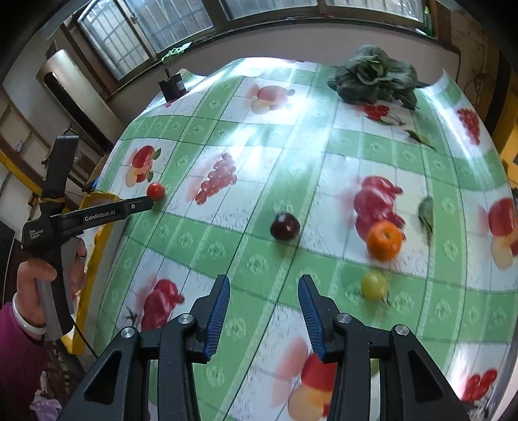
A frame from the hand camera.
How far away does the table at (259, 155) sit from the point where this was shot? Reply in plain English. Maybe 26.9 centimeters.
Does a 5 centimeters opening suffice to grasp the dark plum at (285, 226) across its width? Answer yes or no. Yes
In terms of distance to the camera, which is greater: the small green fruit at (373, 285) or the dark plum at (285, 226)? Reply in plain English. The dark plum sits farther back.
What depth would a depth sensor at the camera report for the loose green leaf at (427, 213)? Reply in plain English. The loose green leaf at (427, 213) sits about 16.5 centimeters away.
